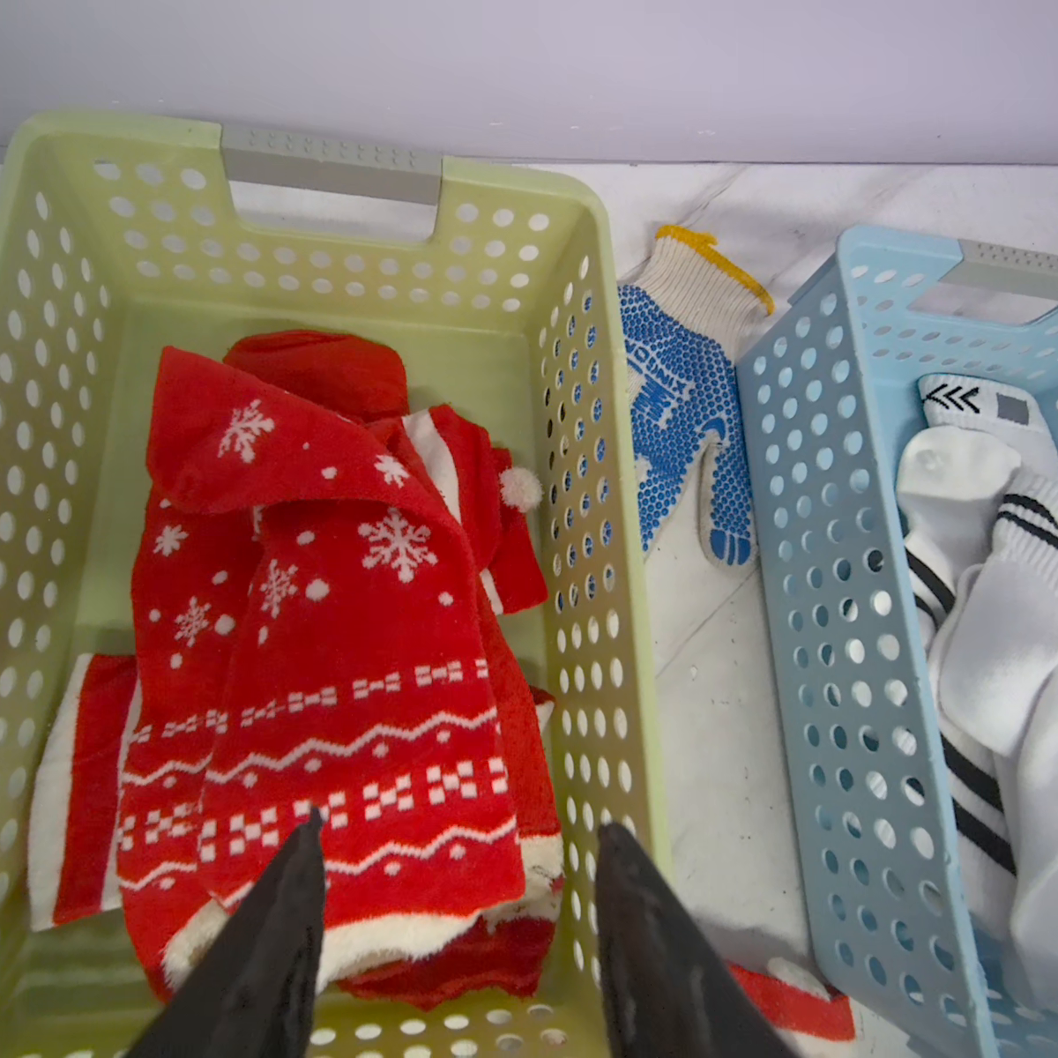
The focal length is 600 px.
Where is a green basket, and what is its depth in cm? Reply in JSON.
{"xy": [126, 266], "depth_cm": 25.4}
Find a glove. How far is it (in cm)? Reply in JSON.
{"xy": [696, 306], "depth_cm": 32.0}
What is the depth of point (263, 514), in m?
0.18
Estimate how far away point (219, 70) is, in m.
0.29
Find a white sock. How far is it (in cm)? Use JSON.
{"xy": [967, 402], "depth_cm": 32.3}
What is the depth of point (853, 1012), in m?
0.24
